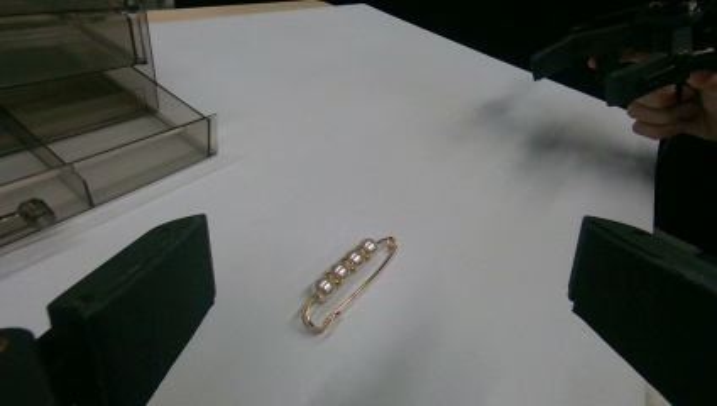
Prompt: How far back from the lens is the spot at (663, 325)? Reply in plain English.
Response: Along the camera's viewing axis, the spot at (663, 325) is 6.6 cm out.

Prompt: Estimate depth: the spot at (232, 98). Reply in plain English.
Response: Measured from the camera, the spot at (232, 98) is 30.4 cm away.

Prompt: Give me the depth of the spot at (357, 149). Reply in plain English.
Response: The spot at (357, 149) has a depth from the camera of 28.9 cm.

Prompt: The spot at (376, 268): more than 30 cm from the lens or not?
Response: No

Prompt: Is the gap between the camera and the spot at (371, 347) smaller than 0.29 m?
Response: Yes

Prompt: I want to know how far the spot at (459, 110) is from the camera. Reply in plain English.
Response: Seen from the camera, the spot at (459, 110) lies at a depth of 38.7 cm.

